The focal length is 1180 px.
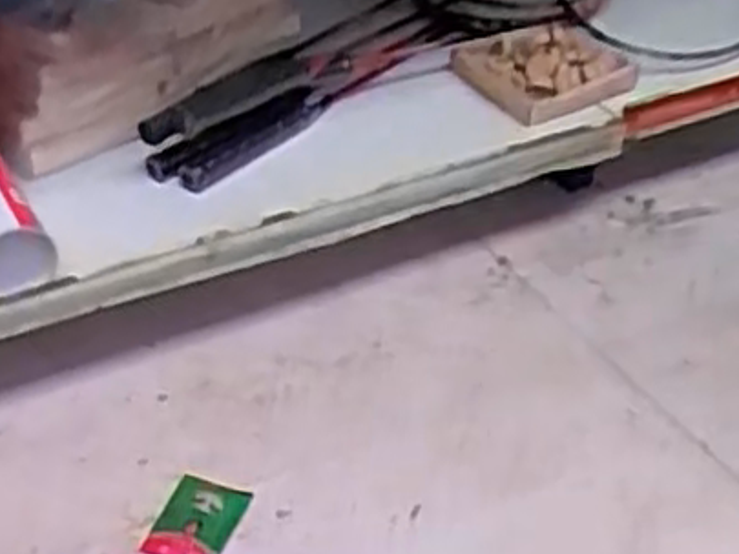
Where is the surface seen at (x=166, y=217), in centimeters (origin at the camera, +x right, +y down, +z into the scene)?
(-17.8, -5.2, 102.8)

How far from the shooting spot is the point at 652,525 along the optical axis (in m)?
0.896

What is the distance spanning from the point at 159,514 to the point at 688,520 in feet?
1.297

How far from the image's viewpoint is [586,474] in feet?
3.075

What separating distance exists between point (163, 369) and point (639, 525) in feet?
1.305

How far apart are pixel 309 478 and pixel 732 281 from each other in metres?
0.514

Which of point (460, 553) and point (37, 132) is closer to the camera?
point (460, 553)

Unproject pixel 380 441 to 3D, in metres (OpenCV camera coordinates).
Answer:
(0.008, 0.132, 0.947)

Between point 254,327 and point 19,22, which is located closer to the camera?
point 19,22

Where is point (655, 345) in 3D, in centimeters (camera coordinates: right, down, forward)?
(25.7, 6.2, 109.4)

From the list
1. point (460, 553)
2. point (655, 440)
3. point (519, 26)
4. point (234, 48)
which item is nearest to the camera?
point (460, 553)

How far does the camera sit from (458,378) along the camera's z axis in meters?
1.037

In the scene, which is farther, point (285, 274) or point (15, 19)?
point (285, 274)

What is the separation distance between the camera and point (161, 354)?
1.005m

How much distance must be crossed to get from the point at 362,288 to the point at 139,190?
0.748ft

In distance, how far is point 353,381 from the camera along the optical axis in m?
1.004

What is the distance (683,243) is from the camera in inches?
49.33

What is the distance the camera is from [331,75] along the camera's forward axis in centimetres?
112.4

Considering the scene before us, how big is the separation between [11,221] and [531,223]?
0.619 metres

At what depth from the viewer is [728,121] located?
134.6 cm

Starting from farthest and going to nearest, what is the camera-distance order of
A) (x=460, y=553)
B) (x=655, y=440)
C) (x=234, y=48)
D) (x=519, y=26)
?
1. (x=519, y=26)
2. (x=234, y=48)
3. (x=655, y=440)
4. (x=460, y=553)

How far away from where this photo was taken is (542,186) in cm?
123.6

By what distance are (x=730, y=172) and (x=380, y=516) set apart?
677 mm
